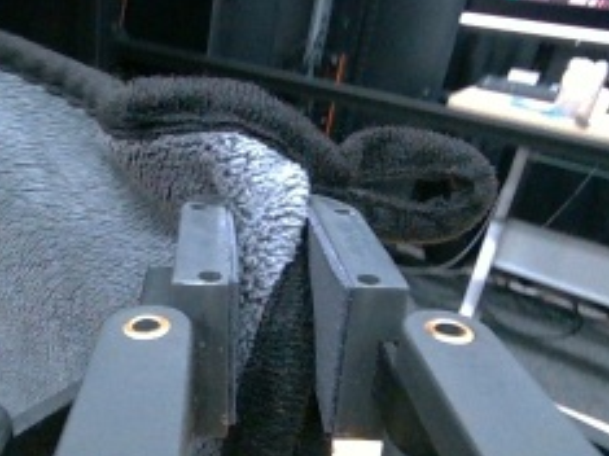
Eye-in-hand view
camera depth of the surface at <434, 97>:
155.0 cm.
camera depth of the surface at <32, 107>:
14.0 cm.
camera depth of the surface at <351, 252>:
8.6 cm.
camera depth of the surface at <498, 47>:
195.7 cm.
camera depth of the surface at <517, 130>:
108.5 cm.
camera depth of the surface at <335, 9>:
193.9 cm.
